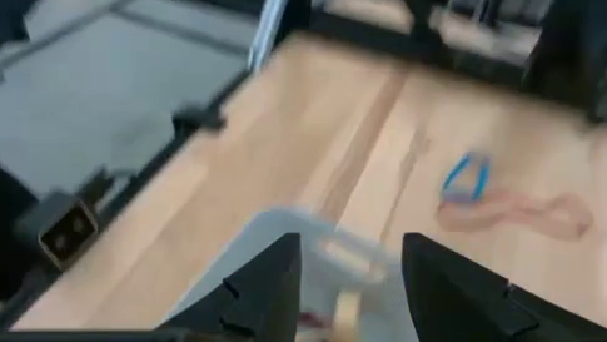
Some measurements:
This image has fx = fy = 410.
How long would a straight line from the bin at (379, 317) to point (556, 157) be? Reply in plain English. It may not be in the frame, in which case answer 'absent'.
30.6 centimetres
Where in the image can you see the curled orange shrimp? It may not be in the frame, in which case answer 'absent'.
absent
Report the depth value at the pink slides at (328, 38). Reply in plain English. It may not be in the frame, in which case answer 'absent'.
absent
